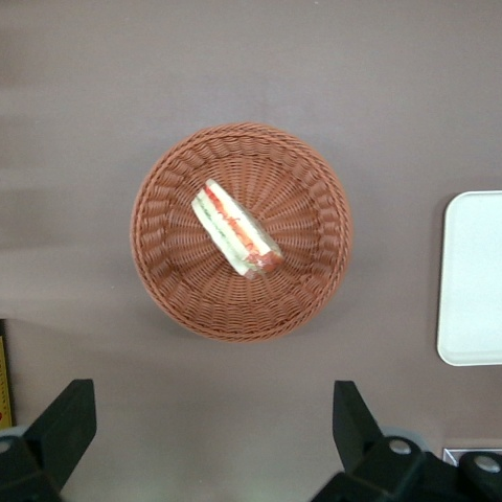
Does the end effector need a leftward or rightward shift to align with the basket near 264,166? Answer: right
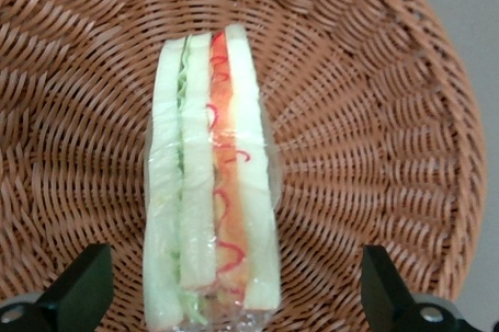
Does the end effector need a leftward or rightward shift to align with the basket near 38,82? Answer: left
